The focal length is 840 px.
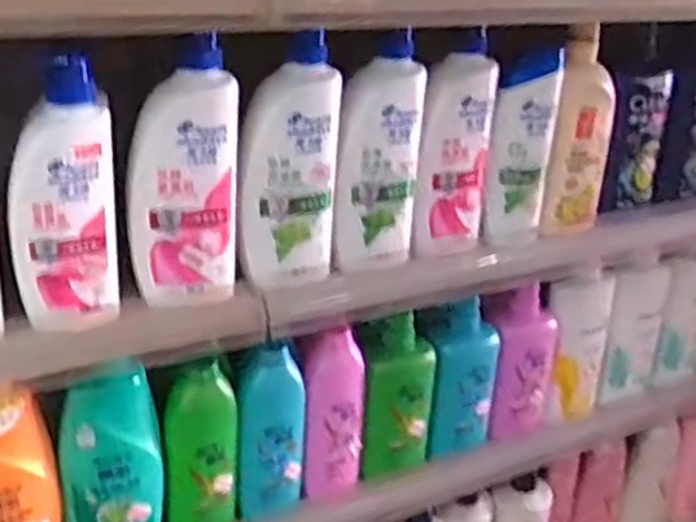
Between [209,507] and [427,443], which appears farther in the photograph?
[427,443]

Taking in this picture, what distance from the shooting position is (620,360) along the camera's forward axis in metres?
1.122

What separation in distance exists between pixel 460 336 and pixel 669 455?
54.3 cm

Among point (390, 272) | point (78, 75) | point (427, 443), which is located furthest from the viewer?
point (427, 443)

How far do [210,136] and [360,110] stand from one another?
14.7 cm

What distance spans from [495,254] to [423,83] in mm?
238

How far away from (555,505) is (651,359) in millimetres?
261

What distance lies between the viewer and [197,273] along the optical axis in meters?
0.720

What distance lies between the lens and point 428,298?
3.082 ft

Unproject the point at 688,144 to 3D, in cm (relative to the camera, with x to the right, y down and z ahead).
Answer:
(40.1, -13.8, 99.1)

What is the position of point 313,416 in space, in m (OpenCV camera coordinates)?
(-0.036, 0.161, 0.877)

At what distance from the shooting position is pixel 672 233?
109.0cm

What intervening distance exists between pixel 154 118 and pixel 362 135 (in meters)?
0.189

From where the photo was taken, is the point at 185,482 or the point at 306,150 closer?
the point at 306,150

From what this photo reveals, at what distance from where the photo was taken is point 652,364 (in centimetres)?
116.2

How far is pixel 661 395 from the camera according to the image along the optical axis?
3.995ft

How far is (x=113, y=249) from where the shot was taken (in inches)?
26.94

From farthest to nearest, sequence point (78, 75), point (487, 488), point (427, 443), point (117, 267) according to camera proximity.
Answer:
point (487, 488) → point (427, 443) → point (117, 267) → point (78, 75)

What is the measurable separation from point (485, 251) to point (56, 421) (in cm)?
46.4

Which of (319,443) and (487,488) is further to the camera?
(487,488)

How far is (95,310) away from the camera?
682 mm

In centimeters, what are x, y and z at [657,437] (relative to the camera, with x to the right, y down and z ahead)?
(46.5, 26.5, 127.6)

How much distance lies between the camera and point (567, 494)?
4.122 feet
